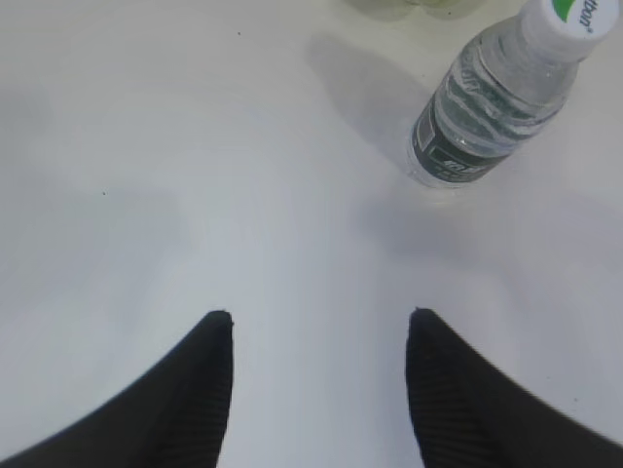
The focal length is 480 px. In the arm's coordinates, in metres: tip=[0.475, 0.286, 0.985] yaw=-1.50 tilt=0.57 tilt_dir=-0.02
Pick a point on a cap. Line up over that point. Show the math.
Cap: at (566, 29)
Spot straight below the gripper: (299, 327)
Offset right in the picture ≈ 0.094 m
Offset up in the picture ≈ 0.113 m
Picture right, in the arm's axes = (cos(yaw), sin(yaw)) = (cos(-1.50), sin(-1.50)) = (0.071, -0.997)
Picture up, in the arm's axes = (-sin(yaw), cos(yaw)) = (0.997, 0.071)
Move = offset right × picture right + offset up × picture up = 0.094 × (0.071, -0.997) + 0.113 × (0.997, 0.071) = (0.119, -0.086) m
New position = tip + move = (0.475, 0.286) + (0.119, -0.086) = (0.594, 0.200) m
Length of the move = √(0.119² + (-0.086)²) = 0.147 m
Already lined up (within 0.02 m)? 0.147 ≥ 0.02, so no
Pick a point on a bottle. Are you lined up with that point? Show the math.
Bottle: at (509, 82)
Spot straight below the gripper: (299, 327)
Offset right in the picture ≈ 0.090 m
Offset up in the picture ≈ 0.112 m
Picture right, in the arm's axes = (cos(yaw), sin(yaw)) = (cos(-1.50), sin(-1.50)) = (0.071, -0.997)
Picture up, in the arm's axes = (-sin(yaw), cos(yaw)) = (0.997, 0.071)
Move = offset right × picture right + offset up × picture up = 0.090 × (0.071, -0.997) + 0.112 × (0.997, 0.071) = (0.118, -0.082) m
New position = tip + move = (0.475, 0.286) + (0.118, -0.082) = (0.593, 0.204) m
Length of the move = √(0.118² + (-0.082)²) = 0.144 m
Lined up (within 0.02 m)? 0.144 ≥ 0.02, so no
